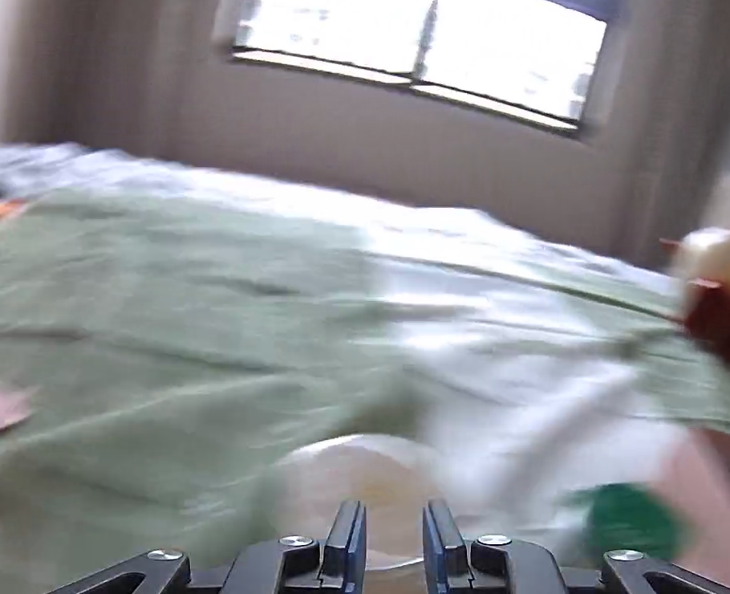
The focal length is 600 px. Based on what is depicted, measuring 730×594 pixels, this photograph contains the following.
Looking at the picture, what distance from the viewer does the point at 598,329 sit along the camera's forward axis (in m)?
0.797

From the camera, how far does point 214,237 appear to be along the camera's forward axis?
0.821 meters

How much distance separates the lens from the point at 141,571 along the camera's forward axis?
0.081 meters

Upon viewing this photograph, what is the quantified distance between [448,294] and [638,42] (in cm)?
176.0

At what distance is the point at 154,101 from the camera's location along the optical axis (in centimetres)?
192.6

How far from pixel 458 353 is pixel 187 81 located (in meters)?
1.794

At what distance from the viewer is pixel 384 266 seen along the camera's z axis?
0.850m

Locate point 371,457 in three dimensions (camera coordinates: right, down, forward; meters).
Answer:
(0.003, 0.068, 0.249)

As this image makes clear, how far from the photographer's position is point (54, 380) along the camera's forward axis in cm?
40.7

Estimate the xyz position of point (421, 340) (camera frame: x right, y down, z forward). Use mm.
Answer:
(59, 45, 628)

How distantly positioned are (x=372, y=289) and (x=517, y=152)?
5.116 ft

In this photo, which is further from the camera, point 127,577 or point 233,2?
point 233,2

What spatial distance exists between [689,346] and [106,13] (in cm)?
203.0

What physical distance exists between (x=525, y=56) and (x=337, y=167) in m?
0.822

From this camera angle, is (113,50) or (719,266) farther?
(113,50)

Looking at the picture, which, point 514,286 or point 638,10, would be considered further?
point 638,10

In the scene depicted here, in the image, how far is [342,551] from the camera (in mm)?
104

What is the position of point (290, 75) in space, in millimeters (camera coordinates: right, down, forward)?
(-266, -793, 2032)

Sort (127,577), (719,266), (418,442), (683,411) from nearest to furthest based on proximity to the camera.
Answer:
(127,577), (418,442), (683,411), (719,266)

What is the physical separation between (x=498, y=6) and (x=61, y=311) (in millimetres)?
2019

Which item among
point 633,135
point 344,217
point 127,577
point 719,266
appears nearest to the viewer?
point 127,577

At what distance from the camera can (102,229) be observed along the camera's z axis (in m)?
0.754

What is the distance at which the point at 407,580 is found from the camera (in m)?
0.209
